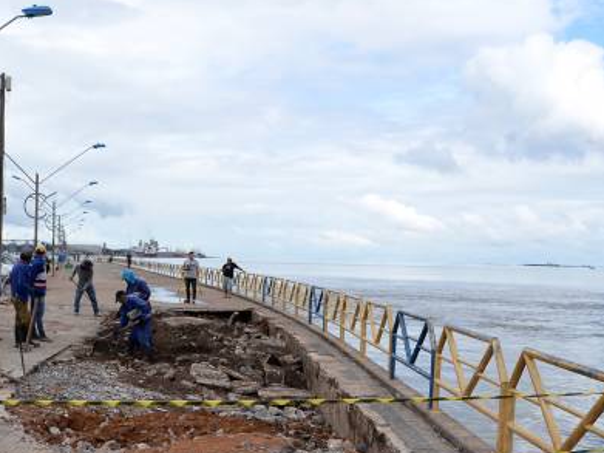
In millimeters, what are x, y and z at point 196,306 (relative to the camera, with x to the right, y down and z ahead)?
(-3553, 2727, 27780)

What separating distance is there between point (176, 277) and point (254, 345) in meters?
43.3

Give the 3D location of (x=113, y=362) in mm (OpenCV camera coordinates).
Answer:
(-3473, 2514, 14935)

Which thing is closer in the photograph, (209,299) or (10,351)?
(10,351)

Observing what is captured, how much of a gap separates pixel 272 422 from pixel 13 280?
215 inches

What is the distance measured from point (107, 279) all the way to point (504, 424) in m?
47.1

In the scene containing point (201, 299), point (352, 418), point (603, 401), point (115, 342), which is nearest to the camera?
point (603, 401)

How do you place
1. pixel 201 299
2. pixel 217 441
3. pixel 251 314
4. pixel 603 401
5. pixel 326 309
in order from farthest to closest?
pixel 201 299 > pixel 251 314 > pixel 326 309 > pixel 217 441 > pixel 603 401

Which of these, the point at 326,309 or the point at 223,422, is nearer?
the point at 223,422

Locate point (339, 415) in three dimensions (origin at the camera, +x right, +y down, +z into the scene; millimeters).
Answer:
(490, 2537, 11164)

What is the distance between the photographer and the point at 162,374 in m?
14.7

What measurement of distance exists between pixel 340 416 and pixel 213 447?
302cm

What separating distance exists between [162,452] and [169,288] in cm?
3933

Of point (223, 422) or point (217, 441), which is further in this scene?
point (223, 422)

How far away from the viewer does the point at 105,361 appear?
1509cm

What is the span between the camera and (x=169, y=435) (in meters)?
9.38

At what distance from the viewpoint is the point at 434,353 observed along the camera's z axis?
34.4 feet

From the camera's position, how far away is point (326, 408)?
1204 centimetres

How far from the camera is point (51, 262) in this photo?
6315cm

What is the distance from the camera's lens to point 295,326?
22.4 m

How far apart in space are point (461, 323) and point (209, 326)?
21.4 metres

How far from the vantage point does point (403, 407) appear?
10.4 meters

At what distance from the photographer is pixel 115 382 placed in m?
12.6
